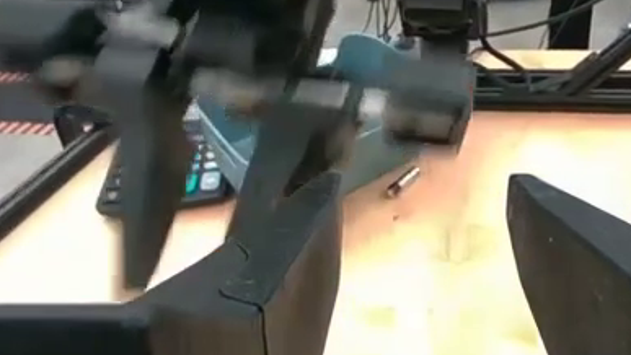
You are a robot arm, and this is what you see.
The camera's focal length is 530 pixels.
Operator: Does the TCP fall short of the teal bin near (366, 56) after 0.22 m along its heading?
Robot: Yes.
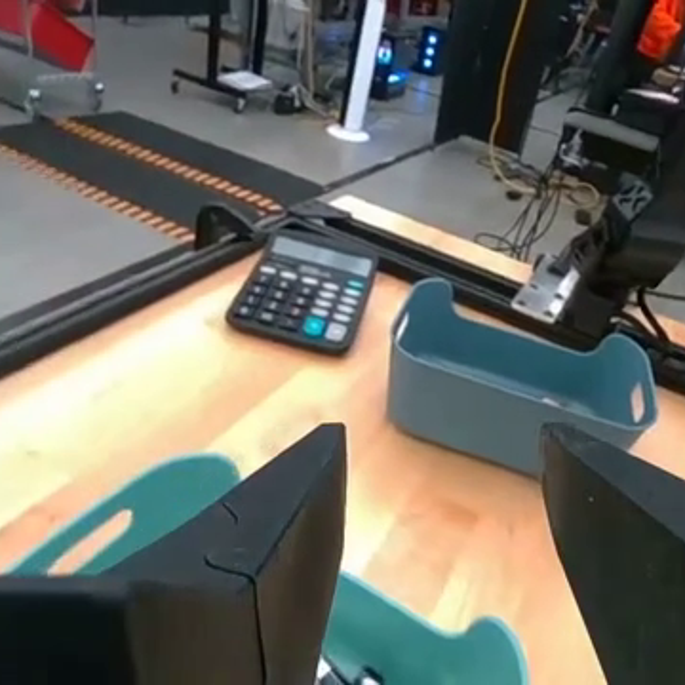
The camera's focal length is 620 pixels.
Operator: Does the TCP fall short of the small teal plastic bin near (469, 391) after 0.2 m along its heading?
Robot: Yes.
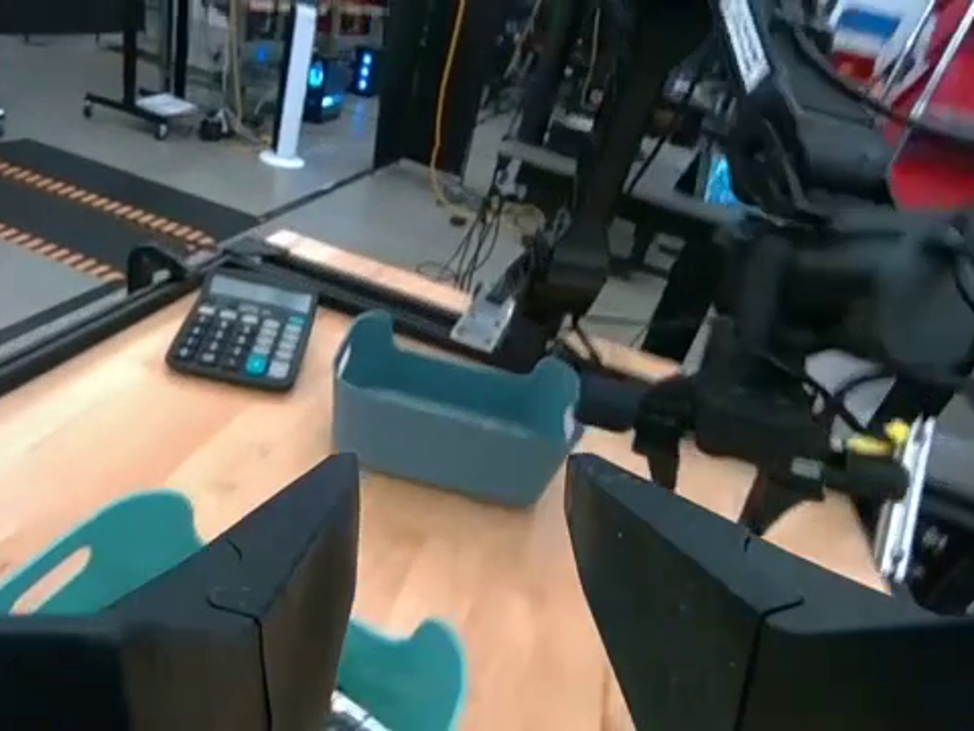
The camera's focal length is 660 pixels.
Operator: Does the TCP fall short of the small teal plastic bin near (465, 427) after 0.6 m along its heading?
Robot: No.
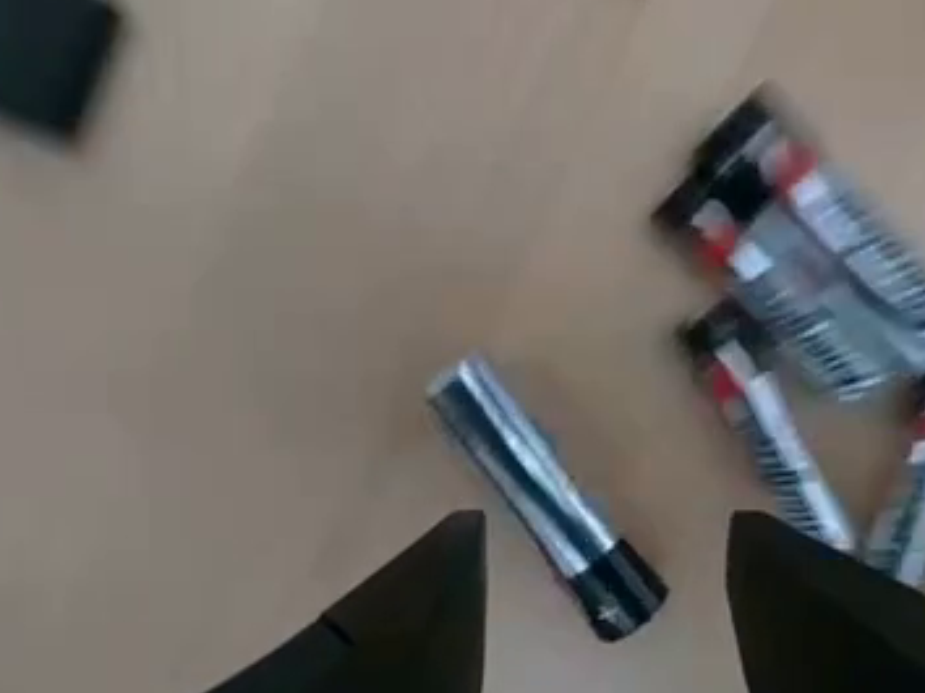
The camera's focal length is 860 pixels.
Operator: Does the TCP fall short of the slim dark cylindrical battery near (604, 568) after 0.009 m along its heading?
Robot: Yes.
